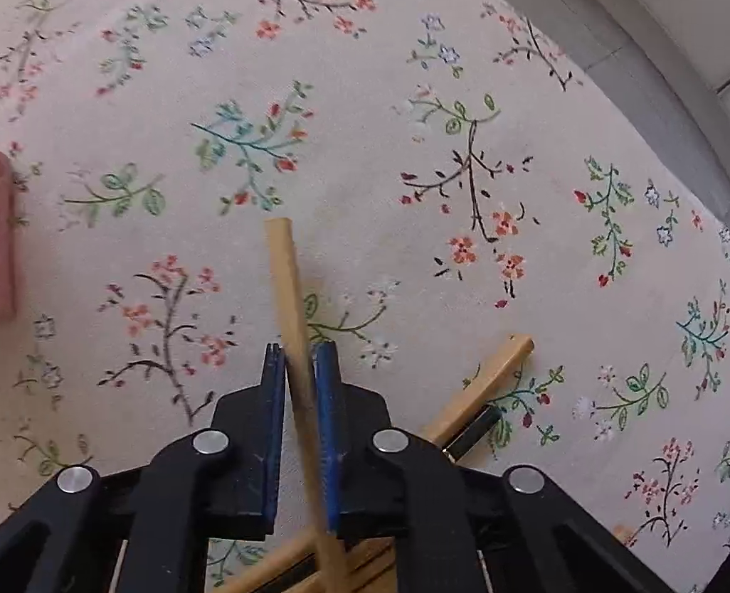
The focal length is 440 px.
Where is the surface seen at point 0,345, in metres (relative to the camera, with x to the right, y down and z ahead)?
(-0.138, 0.024, 0.125)

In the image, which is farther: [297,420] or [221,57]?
[221,57]

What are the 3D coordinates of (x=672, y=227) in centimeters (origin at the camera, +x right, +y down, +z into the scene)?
(14.6, -2.7, 16.7)

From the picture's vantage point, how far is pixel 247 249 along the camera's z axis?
0.143 meters

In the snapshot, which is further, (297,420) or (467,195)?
(467,195)

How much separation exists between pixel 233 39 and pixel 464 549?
0.187 metres

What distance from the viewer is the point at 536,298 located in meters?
0.153

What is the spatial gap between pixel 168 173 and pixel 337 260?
0.069 meters

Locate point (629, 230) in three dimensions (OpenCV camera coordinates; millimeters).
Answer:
(115, -25, 163)

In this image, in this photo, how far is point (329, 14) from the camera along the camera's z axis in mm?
160

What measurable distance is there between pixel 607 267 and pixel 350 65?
132 mm

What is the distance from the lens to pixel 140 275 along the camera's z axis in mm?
137

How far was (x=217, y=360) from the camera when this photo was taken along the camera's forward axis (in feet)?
0.449

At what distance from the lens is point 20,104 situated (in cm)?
13.7

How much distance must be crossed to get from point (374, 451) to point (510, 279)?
0.307 feet

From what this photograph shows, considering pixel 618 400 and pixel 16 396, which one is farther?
pixel 618 400

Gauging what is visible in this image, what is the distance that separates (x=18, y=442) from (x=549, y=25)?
70.7 cm

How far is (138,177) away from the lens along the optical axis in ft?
0.462

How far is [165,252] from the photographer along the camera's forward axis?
0.139m

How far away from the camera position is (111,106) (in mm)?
143
